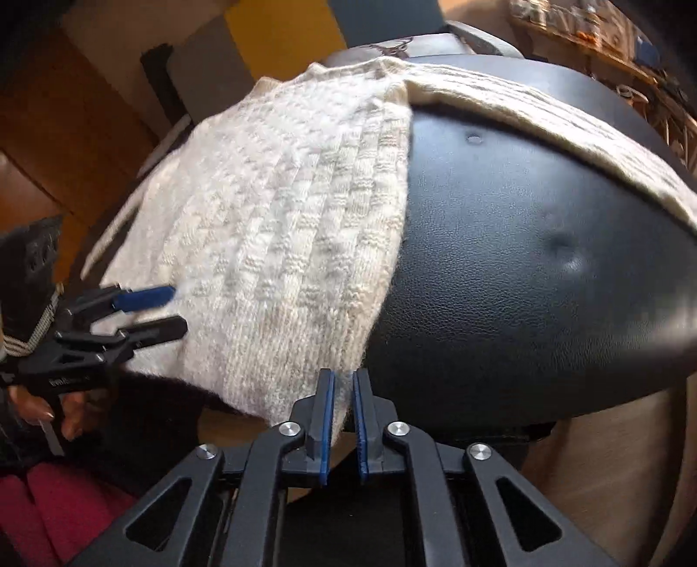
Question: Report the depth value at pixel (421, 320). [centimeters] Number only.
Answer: 13.8

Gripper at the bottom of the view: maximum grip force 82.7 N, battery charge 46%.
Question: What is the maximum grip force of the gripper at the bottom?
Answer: 82.7 N

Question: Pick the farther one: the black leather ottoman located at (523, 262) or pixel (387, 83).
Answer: pixel (387, 83)

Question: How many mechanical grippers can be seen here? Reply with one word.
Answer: Two

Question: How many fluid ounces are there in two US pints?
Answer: Two US pints equal 32 US fluid ounces.

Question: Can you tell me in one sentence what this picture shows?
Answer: A cream knitted sweater is spread over a black, leather-like padded surface, with black gripper jaws at the bottom and another gripper on the left.

